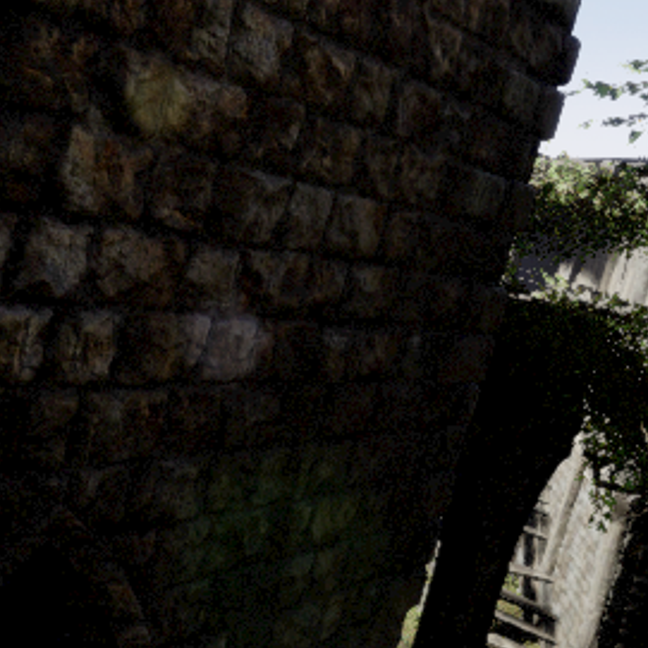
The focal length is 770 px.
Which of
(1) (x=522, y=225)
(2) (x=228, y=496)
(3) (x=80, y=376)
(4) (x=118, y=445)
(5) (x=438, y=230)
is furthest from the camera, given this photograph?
(1) (x=522, y=225)

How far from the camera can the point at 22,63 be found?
9.40 feet

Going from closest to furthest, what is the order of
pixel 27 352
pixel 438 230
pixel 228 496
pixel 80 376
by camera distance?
1. pixel 27 352
2. pixel 80 376
3. pixel 228 496
4. pixel 438 230

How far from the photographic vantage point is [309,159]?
441 centimetres

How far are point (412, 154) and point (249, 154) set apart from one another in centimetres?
153

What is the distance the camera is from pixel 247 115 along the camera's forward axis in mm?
3928

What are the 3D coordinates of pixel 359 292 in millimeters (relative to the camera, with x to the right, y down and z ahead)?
(216, -222, 5223)

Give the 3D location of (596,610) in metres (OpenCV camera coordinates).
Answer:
(4.45, 4.72, 15.00)

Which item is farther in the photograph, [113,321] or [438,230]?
[438,230]

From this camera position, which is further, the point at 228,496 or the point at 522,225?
the point at 522,225

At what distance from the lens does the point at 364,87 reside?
4.59 m

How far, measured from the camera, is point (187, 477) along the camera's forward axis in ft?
14.7

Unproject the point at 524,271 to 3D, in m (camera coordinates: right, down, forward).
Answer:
(5.63, -1.65, 23.46)

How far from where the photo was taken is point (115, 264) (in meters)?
3.59

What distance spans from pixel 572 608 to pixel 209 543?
519 inches

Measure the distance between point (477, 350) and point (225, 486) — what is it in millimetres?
2700

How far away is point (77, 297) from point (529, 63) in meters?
4.15

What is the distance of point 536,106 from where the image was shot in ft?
20.4

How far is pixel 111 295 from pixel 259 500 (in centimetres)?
201

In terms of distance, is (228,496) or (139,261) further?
(228,496)

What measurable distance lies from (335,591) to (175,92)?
4.14m

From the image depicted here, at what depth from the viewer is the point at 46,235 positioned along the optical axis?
3233 mm

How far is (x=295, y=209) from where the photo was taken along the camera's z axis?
176 inches
